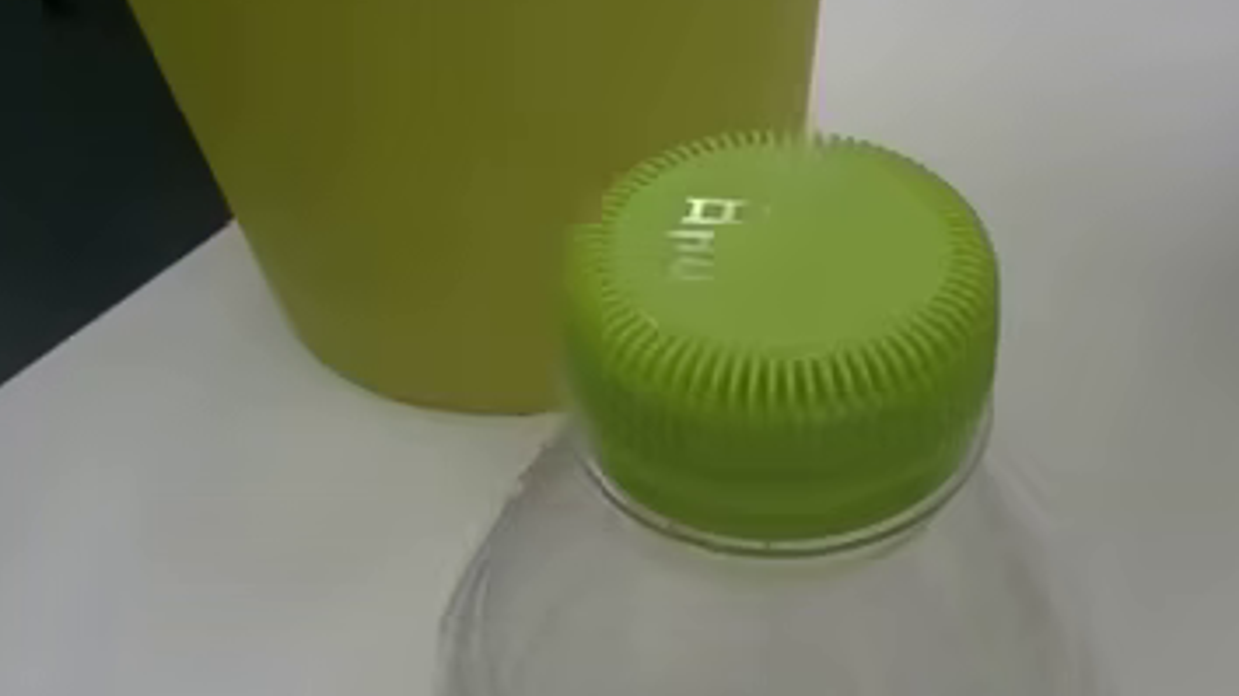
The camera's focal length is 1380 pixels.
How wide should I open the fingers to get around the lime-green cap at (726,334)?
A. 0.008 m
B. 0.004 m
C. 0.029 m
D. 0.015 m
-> C
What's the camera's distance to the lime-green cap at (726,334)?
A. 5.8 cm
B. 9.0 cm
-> B
